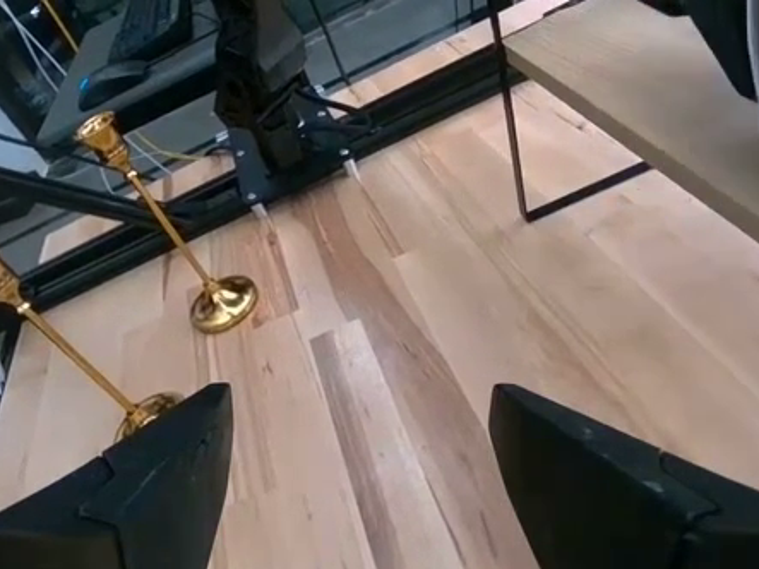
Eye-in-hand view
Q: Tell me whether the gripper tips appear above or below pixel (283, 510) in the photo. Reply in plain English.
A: The gripper tips appear above pixel (283, 510) in the photo.
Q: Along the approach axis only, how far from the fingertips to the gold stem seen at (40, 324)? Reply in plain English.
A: Along where the gripper points, the separation between its tips and the gold stem seen at (40, 324) is 226 millimeters.
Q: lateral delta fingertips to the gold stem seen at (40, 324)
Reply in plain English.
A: The off-center distance of the gold stem seen at (40, 324) from the gripper centerline is 187 millimeters left.
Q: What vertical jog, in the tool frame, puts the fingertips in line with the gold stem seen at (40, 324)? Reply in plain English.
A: The up/down offset of the gold stem seen at (40, 324) from the tool axis, in gripper coordinates, is 77 millimeters down.
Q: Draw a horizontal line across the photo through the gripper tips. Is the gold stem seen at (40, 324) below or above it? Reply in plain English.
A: The gold stem seen at (40, 324) appears above the gripper tips in the photo.
